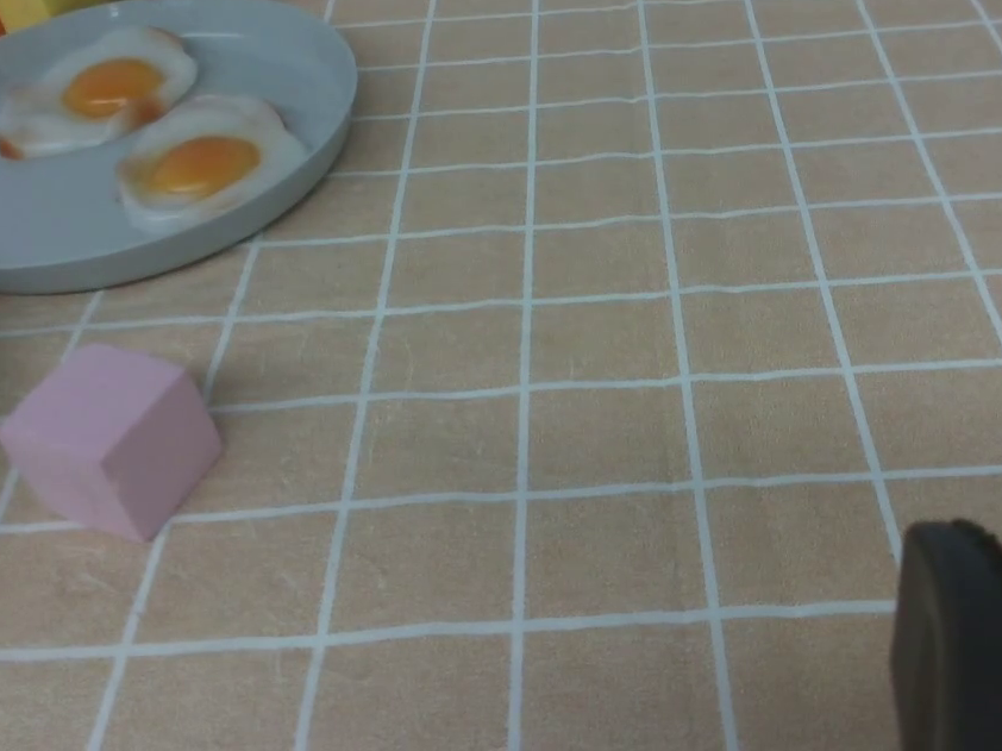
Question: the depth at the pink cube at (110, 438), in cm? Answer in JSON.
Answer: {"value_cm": 26.7}

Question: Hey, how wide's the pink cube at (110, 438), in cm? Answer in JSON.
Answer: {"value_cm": 4.7}

